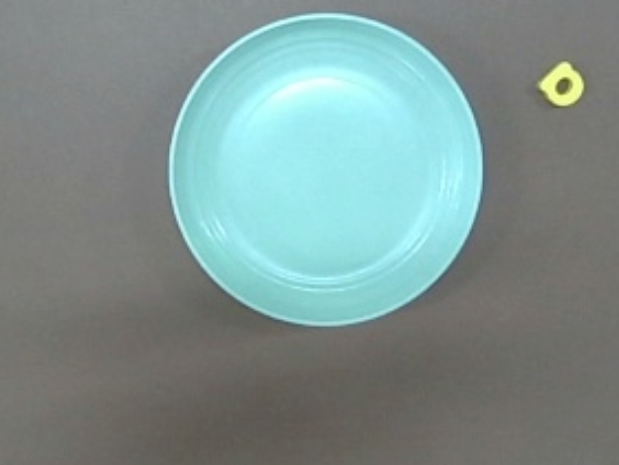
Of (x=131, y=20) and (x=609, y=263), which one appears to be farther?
(x=609, y=263)

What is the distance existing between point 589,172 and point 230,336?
0.864 ft

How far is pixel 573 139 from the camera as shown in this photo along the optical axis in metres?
0.569

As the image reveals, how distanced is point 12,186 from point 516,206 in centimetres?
33.4

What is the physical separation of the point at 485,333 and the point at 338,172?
5.94 inches

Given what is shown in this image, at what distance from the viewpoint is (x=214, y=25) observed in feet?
1.784

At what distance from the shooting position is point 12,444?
581mm

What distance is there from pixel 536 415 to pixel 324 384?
0.149 metres

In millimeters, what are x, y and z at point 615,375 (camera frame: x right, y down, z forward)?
(211, 99, 597)

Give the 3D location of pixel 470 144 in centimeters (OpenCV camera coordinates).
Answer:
(10.0, -5.5, 53.9)

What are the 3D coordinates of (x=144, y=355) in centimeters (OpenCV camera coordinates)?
(-11.2, 8.3, 57.6)

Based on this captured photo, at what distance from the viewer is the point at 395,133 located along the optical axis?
1.816 feet

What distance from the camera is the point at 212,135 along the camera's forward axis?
1.777 ft

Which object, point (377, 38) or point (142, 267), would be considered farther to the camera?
point (142, 267)

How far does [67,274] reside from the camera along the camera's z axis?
22.21 inches

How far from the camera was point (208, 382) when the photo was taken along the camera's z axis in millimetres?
581

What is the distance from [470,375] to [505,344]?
3.2cm

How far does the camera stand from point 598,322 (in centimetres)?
59.0

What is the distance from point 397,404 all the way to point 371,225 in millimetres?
127

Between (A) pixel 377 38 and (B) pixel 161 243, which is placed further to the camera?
(B) pixel 161 243

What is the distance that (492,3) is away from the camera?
0.552 meters
